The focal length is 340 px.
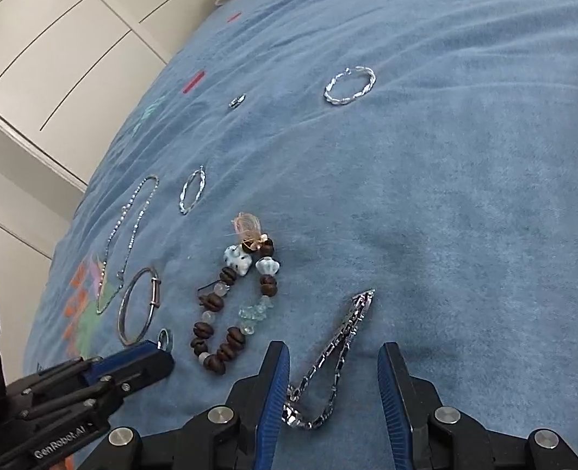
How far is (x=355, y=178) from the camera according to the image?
0.541 ft

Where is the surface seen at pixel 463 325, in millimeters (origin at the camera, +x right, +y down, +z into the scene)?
(60, 31, 101)

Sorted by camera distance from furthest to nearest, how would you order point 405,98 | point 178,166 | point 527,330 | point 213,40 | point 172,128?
point 213,40 > point 172,128 > point 178,166 > point 405,98 > point 527,330

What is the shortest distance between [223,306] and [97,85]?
1.356 meters

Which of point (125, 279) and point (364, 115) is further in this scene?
point (125, 279)

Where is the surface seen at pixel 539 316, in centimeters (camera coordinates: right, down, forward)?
(8.2, 2.6, 8.6)

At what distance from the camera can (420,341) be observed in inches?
4.26

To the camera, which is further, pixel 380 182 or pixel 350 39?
pixel 350 39

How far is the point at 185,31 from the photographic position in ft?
4.777

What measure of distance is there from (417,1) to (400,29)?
67mm

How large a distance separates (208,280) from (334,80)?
16.7 cm

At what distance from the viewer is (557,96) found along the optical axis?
11.9 centimetres

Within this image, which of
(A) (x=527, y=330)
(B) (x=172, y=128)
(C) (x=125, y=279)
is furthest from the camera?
(B) (x=172, y=128)

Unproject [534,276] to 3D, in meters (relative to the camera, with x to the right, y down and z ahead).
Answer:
(0.085, 0.013, 0.093)

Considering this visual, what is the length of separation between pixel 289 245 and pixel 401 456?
120 millimetres

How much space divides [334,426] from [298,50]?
32.3 centimetres

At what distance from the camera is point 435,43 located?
19.2cm

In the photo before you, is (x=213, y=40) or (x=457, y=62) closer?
(x=457, y=62)

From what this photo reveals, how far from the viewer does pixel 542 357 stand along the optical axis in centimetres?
7.9

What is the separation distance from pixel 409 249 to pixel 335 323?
0.043m

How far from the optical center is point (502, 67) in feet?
0.487

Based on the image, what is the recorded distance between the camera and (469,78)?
0.157 m

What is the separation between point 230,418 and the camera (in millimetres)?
74
